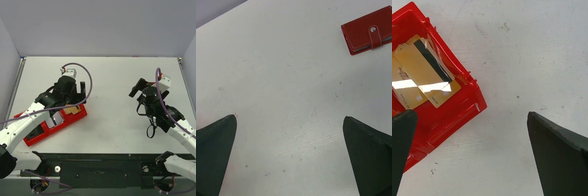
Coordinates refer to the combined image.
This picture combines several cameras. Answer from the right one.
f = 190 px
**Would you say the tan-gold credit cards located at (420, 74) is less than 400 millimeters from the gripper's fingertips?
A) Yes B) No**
A

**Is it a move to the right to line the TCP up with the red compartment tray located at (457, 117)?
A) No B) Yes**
A

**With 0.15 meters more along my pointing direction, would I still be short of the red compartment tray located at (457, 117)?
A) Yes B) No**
B

